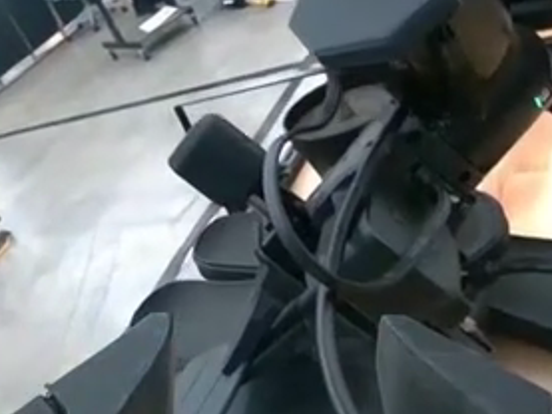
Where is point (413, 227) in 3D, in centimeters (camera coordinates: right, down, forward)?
(5.7, 0.9, 27.8)

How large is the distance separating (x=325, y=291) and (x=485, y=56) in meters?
0.116

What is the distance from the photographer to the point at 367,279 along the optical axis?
0.902 feet

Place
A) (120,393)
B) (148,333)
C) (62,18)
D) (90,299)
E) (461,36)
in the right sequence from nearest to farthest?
1. (120,393)
2. (148,333)
3. (461,36)
4. (90,299)
5. (62,18)

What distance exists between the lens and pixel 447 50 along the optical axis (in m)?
0.254

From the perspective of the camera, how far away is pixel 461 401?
0.078 meters

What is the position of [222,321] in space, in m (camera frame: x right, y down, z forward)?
(-0.041, 0.084, 0.471)

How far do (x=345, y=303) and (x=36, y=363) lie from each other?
85.35 inches

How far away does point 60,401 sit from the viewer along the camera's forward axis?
2.75 inches

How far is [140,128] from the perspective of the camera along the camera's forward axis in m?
3.799

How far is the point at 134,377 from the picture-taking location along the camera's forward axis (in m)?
0.078

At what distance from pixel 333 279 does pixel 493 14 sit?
122 millimetres

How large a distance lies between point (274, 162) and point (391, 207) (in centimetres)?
5.7

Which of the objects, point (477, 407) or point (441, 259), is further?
point (441, 259)

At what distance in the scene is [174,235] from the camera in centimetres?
263.6

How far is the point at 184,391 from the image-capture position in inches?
14.47

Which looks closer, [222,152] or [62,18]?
[222,152]

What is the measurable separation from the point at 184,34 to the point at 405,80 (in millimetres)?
5047

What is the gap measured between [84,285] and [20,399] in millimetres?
583

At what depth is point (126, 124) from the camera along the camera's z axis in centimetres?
394.7

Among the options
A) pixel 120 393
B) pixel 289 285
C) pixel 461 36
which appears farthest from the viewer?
pixel 289 285

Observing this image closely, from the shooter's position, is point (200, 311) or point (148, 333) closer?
point (148, 333)

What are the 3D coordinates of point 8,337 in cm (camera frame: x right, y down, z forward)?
(-104.5, 50.9, 242.0)
